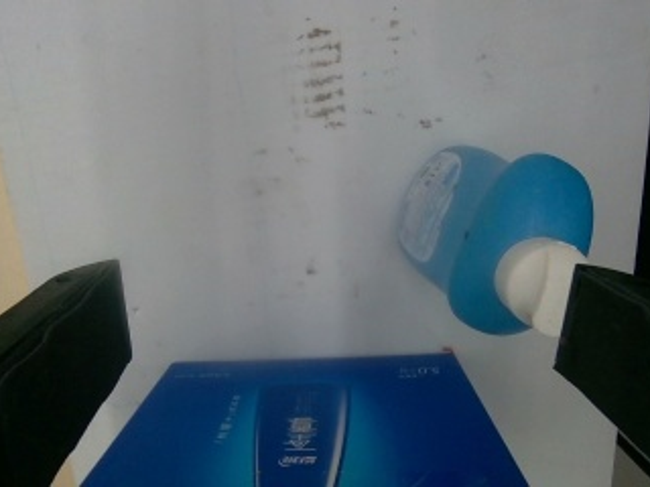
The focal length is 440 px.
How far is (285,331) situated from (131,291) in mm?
137

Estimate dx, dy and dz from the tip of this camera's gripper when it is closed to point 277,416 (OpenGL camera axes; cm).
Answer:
(-3.6, -11.2, -18.5)

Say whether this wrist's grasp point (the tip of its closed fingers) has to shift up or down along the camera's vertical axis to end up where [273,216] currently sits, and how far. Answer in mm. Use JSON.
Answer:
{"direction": "up", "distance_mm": 28}

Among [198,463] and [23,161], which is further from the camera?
[23,161]

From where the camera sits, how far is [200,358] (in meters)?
0.380

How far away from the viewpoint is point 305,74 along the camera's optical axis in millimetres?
326

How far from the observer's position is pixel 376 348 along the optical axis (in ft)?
1.236

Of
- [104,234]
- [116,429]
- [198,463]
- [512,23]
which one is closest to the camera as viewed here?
[198,463]

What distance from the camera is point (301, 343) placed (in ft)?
1.234

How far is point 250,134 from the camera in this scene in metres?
0.336

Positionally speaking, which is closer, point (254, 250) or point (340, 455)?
point (340, 455)

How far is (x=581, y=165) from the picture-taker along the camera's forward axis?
13.52 inches

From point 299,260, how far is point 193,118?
0.139 m

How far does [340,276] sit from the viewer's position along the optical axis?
36.2cm

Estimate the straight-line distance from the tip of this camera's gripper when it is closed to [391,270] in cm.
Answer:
25.4

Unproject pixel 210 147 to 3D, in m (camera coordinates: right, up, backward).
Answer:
(-0.090, 0.075, -0.338)

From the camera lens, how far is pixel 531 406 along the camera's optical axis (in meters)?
0.390

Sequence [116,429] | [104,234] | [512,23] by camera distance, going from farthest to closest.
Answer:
[116,429] → [104,234] → [512,23]

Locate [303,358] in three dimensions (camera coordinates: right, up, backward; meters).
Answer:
(-0.019, -0.099, -0.378)

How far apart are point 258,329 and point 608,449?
32.3cm

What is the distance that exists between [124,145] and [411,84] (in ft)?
0.739

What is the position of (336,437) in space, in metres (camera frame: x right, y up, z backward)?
(0.007, -0.122, -0.276)

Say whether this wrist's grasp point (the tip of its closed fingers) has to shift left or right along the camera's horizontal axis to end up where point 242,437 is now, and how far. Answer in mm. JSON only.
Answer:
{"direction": "left", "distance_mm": 56}

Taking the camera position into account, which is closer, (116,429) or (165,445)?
(165,445)

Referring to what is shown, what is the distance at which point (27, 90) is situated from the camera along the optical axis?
326mm

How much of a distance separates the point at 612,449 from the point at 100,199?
48.8 cm

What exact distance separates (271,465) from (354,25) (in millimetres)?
299
